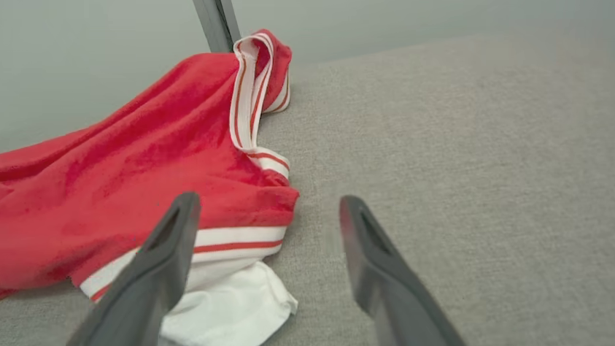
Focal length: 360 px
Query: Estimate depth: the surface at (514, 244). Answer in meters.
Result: 0.200
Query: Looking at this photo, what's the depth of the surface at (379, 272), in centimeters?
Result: 8.3
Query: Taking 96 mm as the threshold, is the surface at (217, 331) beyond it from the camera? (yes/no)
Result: Yes
